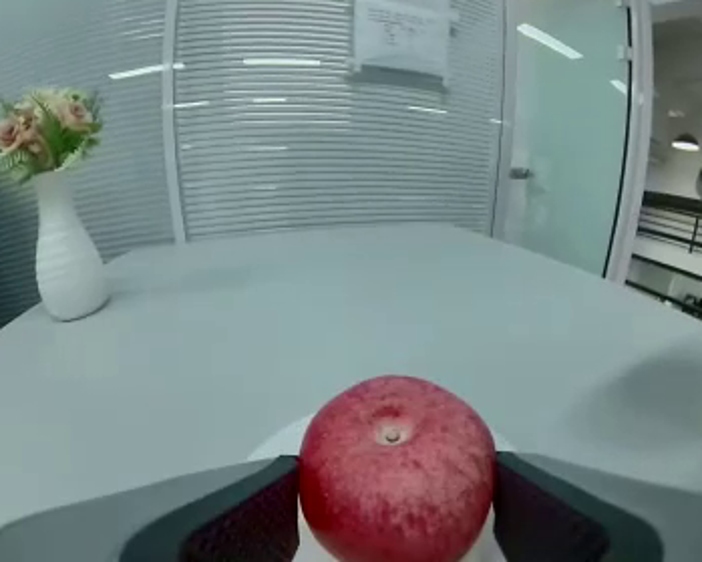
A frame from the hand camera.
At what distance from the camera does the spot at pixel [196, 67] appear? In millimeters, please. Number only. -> 781
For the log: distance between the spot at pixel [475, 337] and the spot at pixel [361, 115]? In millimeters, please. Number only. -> 872
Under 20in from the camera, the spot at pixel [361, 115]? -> nope
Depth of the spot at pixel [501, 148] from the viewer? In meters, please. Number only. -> 1.026
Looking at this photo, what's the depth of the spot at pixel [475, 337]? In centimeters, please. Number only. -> 27.3
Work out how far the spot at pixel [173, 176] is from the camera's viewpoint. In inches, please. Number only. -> 32.9
